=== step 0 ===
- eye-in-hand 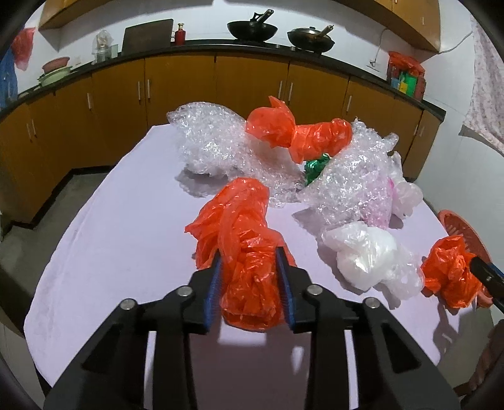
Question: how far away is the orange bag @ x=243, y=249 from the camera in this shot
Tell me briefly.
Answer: The orange bag @ x=243, y=249 sits about 11.8 cm away.

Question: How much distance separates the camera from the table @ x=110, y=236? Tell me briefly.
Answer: That's 15.6 cm.

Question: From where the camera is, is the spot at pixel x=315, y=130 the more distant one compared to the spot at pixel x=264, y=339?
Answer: yes

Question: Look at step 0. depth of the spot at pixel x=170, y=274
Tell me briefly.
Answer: 14.2 cm or so.

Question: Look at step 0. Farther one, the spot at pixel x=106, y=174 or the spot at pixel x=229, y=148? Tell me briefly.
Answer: The spot at pixel x=106, y=174 is the more distant one.

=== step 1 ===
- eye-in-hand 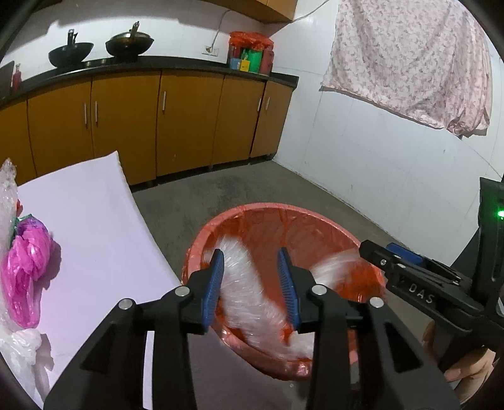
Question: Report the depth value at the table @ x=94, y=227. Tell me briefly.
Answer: Roughly 19.9 cm from the viewpoint.

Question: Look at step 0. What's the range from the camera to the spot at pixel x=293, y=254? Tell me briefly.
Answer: Depth: 17.4 cm.

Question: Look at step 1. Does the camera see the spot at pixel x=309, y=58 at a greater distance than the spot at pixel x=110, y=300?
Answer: yes

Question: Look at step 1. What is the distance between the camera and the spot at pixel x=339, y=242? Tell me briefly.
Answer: About 31.2 cm from the camera.

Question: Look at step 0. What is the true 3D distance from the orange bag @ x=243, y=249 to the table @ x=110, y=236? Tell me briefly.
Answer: I'd say 14.1 cm.

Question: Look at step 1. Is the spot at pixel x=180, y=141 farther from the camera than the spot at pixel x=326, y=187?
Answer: no

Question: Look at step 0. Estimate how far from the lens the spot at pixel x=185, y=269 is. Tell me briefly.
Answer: Looks like 14.8 cm.

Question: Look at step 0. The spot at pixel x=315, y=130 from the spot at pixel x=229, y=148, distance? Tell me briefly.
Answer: It's about 9.6 cm.

